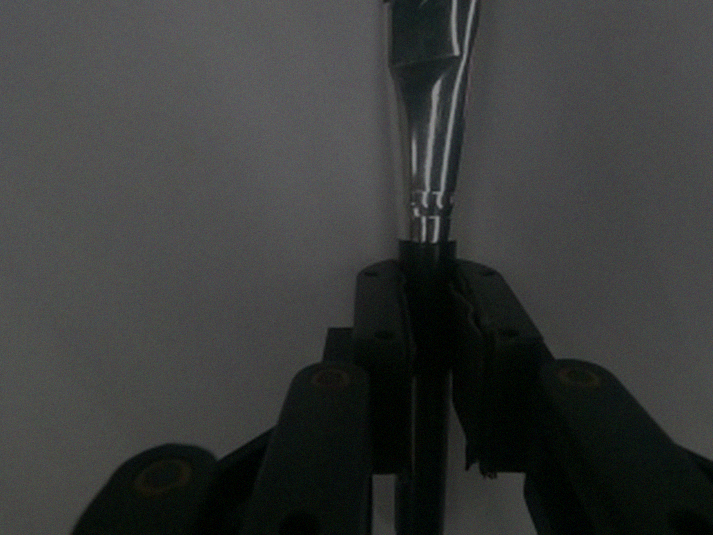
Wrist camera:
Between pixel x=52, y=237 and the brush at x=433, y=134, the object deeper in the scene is pixel x=52, y=237.
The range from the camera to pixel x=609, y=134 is 3.9 in.
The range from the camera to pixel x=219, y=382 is 4.5 in.
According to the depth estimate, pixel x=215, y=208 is 4.2 in from the camera.
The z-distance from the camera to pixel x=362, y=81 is 3.9 in.
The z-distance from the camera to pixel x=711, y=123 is 3.8 in.
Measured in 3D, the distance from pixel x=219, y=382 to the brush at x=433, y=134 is 2.9 in.
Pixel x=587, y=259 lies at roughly 4.1 in from the camera.
